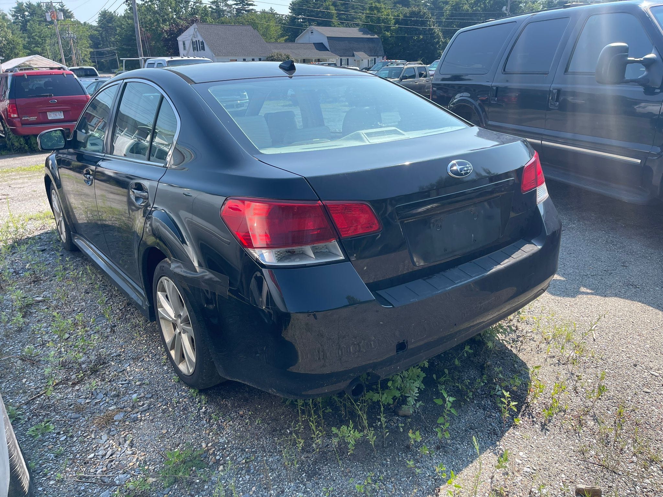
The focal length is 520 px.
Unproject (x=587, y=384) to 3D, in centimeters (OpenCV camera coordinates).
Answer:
(138, 73, 280)

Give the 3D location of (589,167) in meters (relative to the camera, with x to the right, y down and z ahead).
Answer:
(2.56, -0.81, 5.15)

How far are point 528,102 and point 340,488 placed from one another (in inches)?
195

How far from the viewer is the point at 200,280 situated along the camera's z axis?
94.4 inches

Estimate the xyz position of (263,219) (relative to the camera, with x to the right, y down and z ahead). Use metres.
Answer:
(-0.28, -0.12, 2.10)

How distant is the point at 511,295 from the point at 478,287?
0.95 feet

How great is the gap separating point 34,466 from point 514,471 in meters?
2.20

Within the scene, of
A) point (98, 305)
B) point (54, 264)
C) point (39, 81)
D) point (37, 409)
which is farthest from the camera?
point (39, 81)

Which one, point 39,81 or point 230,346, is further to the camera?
point 39,81

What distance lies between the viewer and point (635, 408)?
2.61 meters

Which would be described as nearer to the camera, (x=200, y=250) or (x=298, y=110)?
(x=200, y=250)

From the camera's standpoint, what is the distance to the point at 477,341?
3.23 meters

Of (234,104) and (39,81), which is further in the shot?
(39,81)

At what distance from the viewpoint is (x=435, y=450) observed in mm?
2418

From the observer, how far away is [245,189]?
2.17m

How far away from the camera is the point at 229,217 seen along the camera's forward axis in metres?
2.19

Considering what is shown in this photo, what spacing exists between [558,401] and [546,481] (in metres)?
0.57

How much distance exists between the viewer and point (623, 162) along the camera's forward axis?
15.5ft

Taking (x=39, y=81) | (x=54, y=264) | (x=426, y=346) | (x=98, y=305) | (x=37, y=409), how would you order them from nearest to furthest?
(x=426, y=346)
(x=37, y=409)
(x=98, y=305)
(x=54, y=264)
(x=39, y=81)

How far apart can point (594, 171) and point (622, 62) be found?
1037 mm

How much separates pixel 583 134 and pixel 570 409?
3486mm

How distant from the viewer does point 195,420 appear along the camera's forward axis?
2.70m

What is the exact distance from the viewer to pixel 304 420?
2.64m
